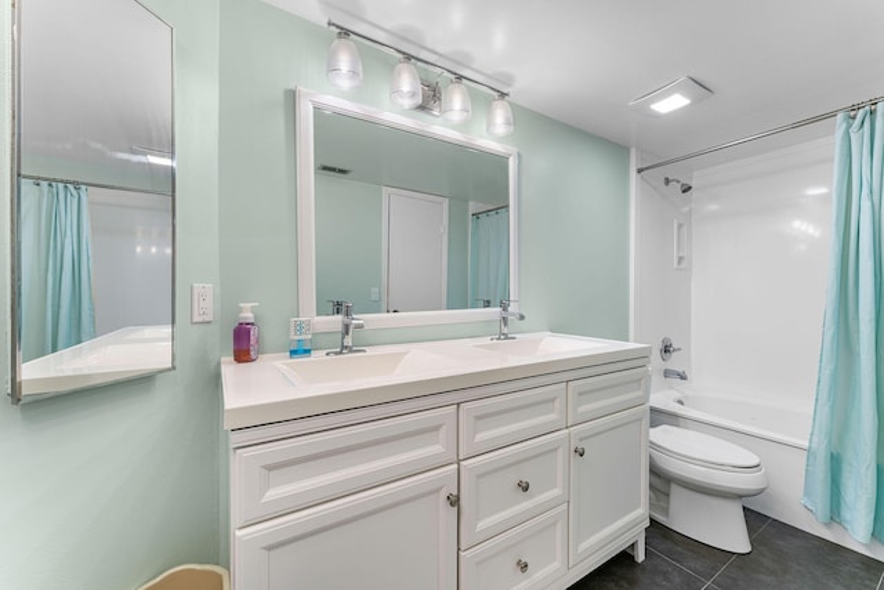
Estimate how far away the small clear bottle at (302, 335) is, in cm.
123.1
